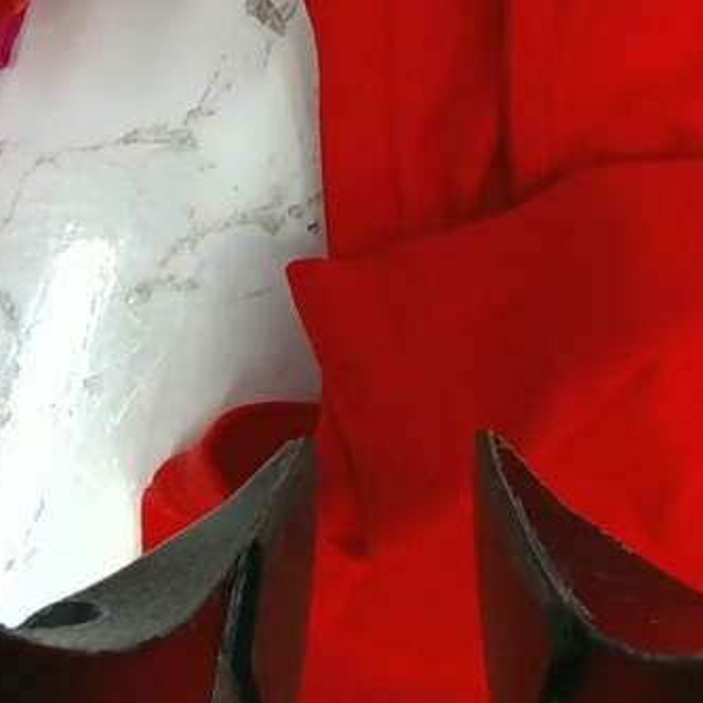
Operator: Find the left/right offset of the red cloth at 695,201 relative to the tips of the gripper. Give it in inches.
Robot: It comes to 2.8 inches right.
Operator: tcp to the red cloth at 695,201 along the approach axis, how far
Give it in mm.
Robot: 69 millimeters along the approach axis.
